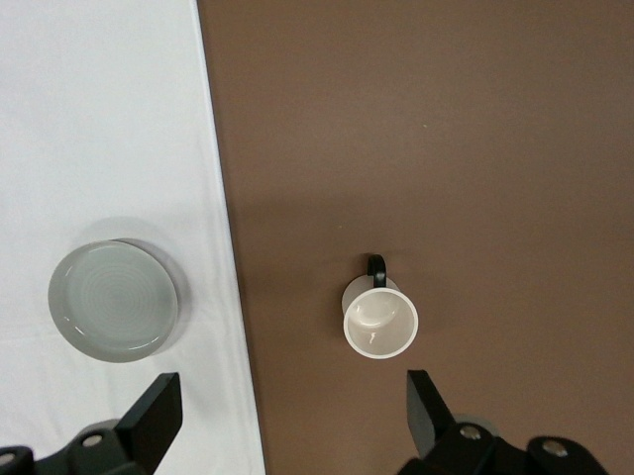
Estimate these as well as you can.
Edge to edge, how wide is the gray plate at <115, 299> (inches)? About 7.3 in across.
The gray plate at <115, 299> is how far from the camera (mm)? That's 554 mm.
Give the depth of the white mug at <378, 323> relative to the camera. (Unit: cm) 56.0 cm, roughly.
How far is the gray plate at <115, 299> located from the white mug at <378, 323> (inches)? ~15.2 in
